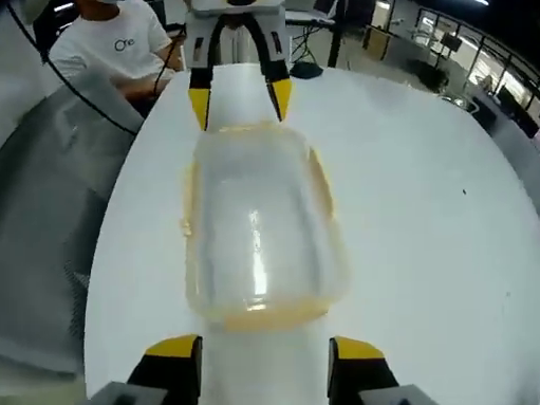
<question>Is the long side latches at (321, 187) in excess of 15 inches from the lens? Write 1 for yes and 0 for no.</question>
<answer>0</answer>
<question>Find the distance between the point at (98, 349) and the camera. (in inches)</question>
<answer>5.4 inches</answer>
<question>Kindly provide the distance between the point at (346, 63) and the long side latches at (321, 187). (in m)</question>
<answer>3.371 meters</answer>
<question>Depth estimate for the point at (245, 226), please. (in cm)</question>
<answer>23.5 centimeters</answer>
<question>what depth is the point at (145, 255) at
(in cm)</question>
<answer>20.8 centimeters</answer>
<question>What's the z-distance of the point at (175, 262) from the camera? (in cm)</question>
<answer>20.6 centimeters</answer>
